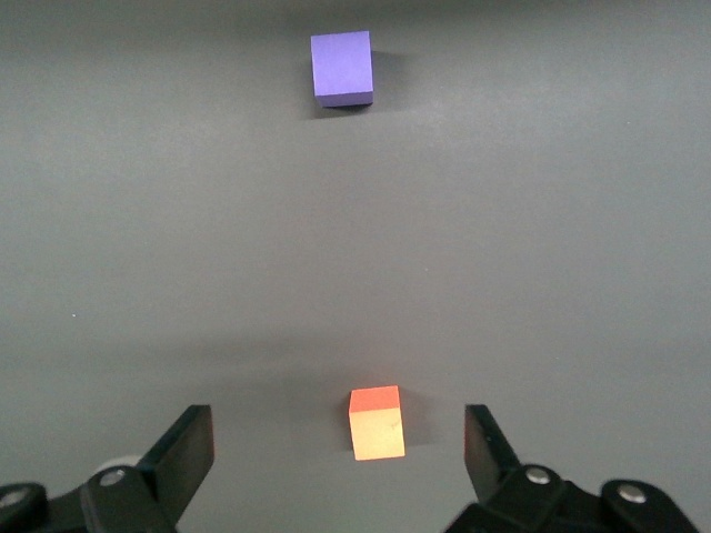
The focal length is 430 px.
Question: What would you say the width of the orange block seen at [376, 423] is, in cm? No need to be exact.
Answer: 6

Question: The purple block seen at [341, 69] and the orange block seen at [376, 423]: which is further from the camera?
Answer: orange block

